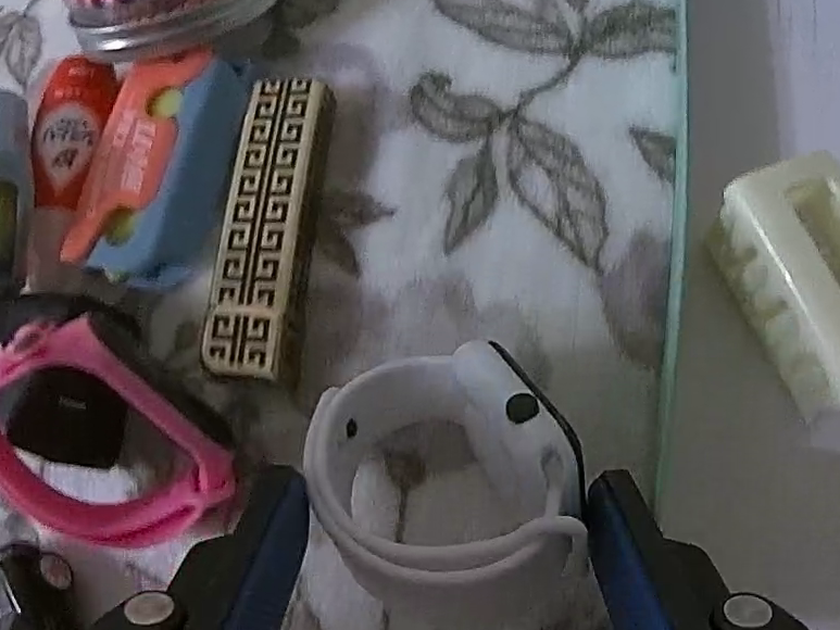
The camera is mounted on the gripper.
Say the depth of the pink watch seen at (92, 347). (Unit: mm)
127 mm from the camera.

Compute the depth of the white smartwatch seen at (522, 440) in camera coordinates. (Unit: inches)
About 4.5 in from the camera.

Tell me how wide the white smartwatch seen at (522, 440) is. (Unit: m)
Maybe 0.047 m.

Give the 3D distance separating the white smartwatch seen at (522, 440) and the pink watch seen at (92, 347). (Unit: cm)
My estimate is 8.9 cm.

